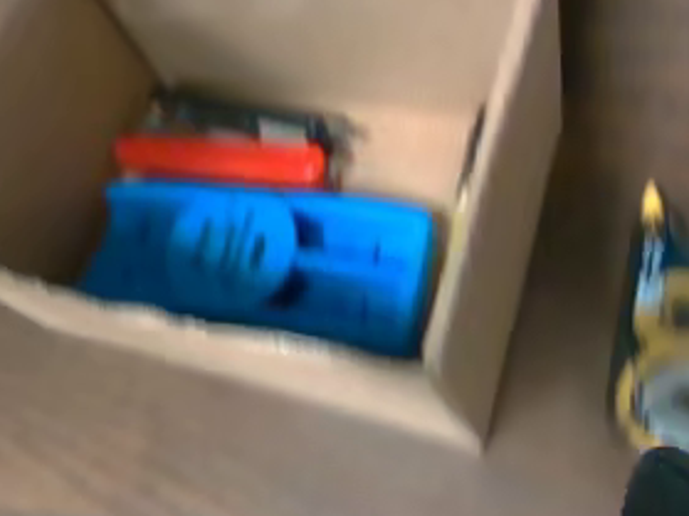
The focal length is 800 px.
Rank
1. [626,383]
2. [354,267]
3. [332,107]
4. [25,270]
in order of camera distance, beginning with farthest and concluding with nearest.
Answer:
[332,107], [25,270], [354,267], [626,383]

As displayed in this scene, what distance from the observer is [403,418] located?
27.0 centimetres

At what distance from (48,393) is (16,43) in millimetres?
147

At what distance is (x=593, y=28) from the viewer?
0.337 m

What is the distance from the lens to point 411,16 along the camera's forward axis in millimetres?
285

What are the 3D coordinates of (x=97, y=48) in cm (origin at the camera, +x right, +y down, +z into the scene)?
(-10.7, -9.1, 33.2)

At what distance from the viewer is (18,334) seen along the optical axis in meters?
0.349

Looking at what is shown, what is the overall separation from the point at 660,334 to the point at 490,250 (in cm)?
7.7

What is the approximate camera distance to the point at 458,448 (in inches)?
11.19

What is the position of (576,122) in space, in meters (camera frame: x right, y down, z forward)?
(0.088, -0.053, 0.322)

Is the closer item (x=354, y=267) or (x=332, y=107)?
(x=354, y=267)

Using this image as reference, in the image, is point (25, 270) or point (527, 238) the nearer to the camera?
point (527, 238)

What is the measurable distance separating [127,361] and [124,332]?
0.196ft

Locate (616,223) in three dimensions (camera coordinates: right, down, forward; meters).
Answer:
(0.096, -0.013, 0.302)

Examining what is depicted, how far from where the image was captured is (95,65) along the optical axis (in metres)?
0.332

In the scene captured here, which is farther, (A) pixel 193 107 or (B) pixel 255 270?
(A) pixel 193 107

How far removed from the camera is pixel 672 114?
313 mm

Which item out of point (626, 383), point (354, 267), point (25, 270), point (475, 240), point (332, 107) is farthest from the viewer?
point (332, 107)

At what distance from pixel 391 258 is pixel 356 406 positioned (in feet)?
0.178

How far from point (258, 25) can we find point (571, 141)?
0.426 ft

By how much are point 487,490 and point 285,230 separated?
11.3 centimetres

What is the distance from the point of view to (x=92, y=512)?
0.307 meters

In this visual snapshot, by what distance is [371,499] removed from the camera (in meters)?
0.285
